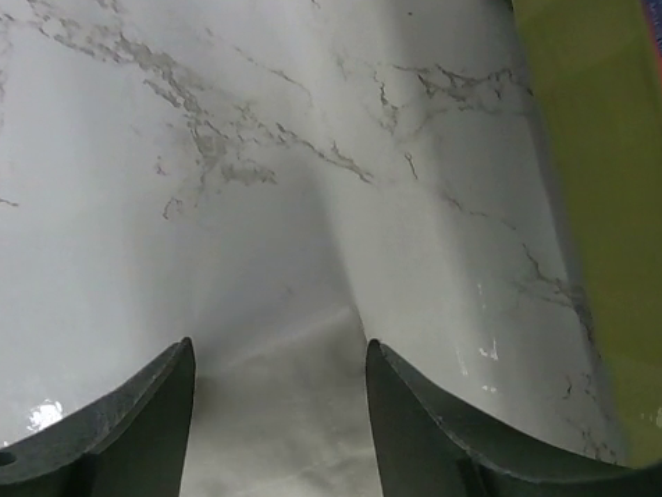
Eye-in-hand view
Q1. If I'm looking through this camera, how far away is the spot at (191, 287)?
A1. 15.2 cm.

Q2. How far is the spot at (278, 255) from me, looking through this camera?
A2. 15.7 cm.

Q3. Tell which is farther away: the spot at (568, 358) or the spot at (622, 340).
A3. The spot at (568, 358).

